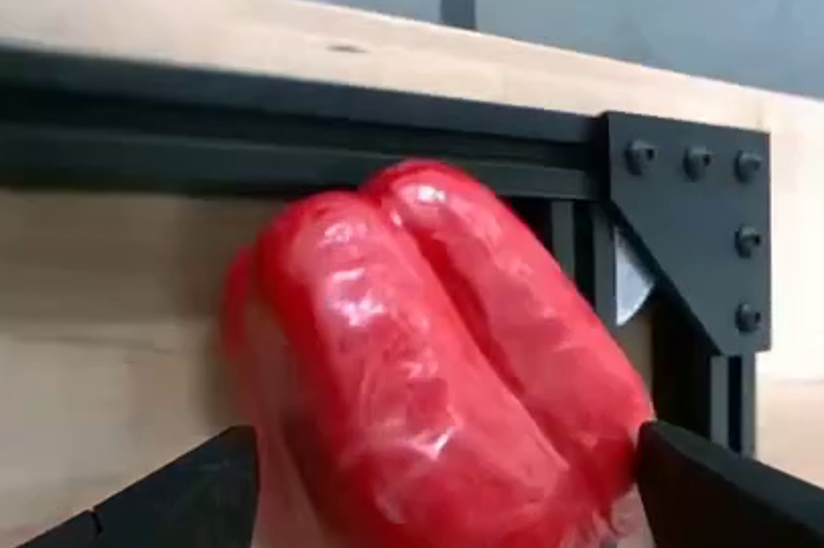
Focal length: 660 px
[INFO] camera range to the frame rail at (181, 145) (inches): 4.9
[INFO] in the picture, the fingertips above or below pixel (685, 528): above
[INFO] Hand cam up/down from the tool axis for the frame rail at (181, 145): up
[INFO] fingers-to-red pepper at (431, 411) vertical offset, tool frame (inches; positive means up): 0.5
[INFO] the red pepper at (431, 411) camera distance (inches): 3.7
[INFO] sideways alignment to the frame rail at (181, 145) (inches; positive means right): -2.0
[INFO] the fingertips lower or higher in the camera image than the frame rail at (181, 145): lower
